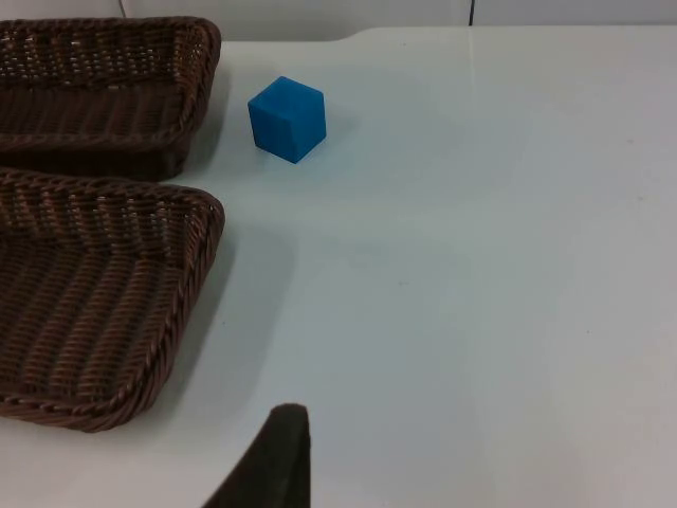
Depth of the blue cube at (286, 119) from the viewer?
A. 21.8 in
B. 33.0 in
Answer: A. 21.8 in
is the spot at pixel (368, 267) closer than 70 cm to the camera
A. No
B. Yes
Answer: B. Yes
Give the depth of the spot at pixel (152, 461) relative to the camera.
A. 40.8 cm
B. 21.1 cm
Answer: A. 40.8 cm
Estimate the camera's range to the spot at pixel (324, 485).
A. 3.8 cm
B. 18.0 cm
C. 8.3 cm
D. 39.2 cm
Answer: D. 39.2 cm
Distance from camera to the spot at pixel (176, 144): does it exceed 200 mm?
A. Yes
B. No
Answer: A. Yes
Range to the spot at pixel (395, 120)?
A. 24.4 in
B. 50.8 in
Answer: A. 24.4 in
